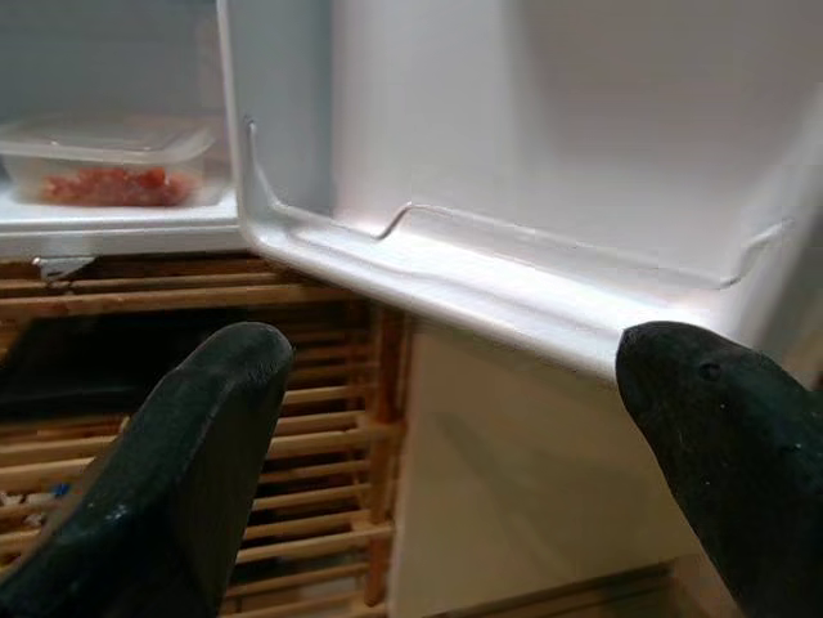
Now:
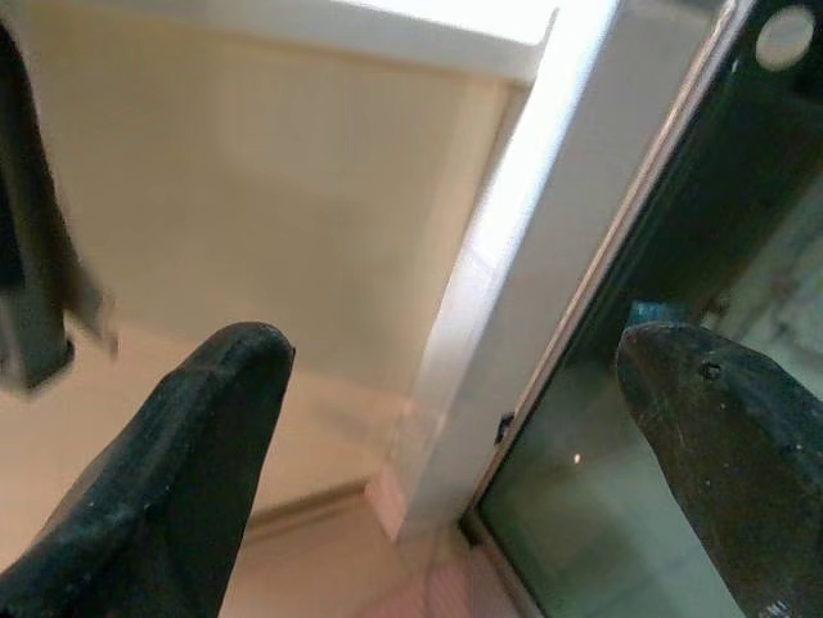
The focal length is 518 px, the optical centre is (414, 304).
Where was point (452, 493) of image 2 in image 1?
hidden
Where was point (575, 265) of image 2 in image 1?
out of view
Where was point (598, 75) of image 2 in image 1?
out of view
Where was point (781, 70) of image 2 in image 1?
out of view
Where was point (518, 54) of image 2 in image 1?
out of view
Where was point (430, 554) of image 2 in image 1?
out of view
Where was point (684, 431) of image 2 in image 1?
on the gripper
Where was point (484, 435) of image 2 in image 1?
out of view
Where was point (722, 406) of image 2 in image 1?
on the gripper
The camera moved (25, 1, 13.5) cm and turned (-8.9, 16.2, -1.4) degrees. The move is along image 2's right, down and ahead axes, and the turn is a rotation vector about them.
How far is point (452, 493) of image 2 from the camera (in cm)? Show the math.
In image 1: hidden, so can't triangulate
Depth by eye ≈ 86.4 cm
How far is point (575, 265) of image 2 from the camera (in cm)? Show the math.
In image 1: out of view, so can't triangulate
Depth by eye ≈ 62.1 cm
